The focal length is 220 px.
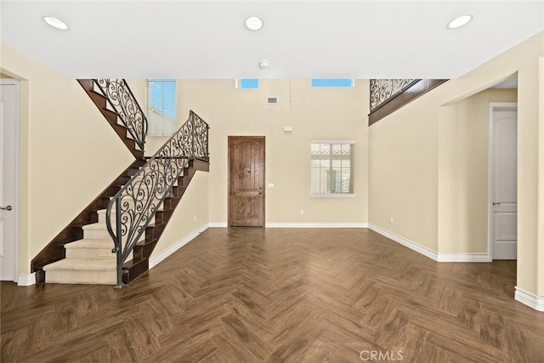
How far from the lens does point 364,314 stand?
214 centimetres

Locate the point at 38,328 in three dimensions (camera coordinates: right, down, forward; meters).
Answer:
(-2.04, 1.28, 1.93)

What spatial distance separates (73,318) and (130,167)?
3.07 m

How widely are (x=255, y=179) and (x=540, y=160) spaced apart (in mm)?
5292

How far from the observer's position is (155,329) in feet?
6.30

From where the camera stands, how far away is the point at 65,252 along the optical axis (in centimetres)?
305

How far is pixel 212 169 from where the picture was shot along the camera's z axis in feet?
21.1

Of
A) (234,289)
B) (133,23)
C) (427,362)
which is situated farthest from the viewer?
(234,289)

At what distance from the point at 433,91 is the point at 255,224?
5.01m

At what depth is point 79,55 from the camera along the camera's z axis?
2600 mm

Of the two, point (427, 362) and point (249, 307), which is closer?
point (427, 362)

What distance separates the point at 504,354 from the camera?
166 cm

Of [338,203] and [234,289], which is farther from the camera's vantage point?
[338,203]

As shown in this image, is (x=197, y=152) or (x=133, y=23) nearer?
(x=133, y=23)

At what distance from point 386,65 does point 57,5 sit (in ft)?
11.1

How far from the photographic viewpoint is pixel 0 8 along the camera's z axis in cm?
185

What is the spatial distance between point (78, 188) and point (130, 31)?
98.0 inches

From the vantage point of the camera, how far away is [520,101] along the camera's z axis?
2416 mm

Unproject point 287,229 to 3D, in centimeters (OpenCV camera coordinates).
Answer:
(44, 132, 614)

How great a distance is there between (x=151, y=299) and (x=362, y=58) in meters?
3.65

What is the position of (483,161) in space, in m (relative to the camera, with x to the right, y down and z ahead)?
(3.41, -0.32, 3.57)

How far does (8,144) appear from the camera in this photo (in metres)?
2.67

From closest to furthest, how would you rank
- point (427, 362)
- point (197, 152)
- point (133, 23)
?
point (427, 362)
point (133, 23)
point (197, 152)
